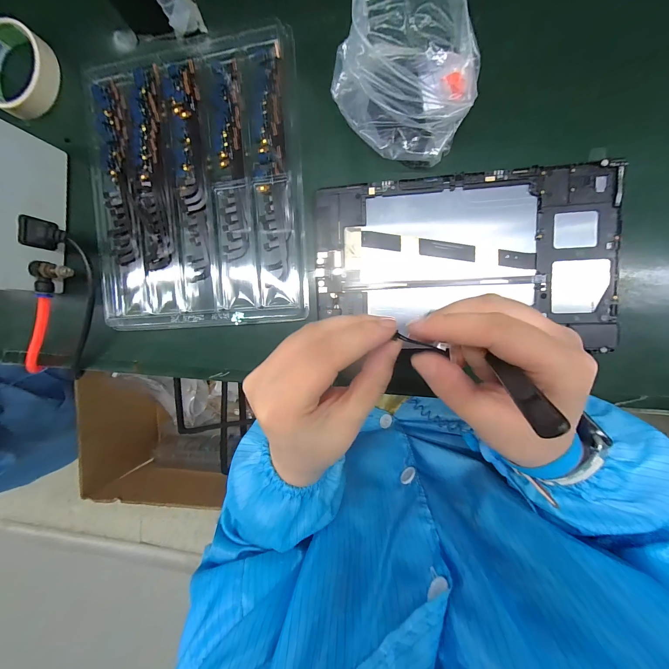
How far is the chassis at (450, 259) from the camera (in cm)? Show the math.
Opposite edges: (314, 242), (617, 257)
Real size ≈ 25.8 cm
Apparent size = √((617 − 314)² + (257 − 242)²) = 303 px
Focal length ≈ 280 px
Distance = focal length × real size ÷ apparent size = 280 × 25.8 ÷ 303 = 23.8 cm
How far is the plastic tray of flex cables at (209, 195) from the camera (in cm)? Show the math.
Opposite edges: (193, 36), (191, 327)
Real size ≈ 30.0 cm
Apparent size = √((193 − 191)² + (327 − 36)²) = 291 px
Distance = focal length × real size ÷ apparent size = 280 × 30.0 ÷ 291 = 28.9 cm
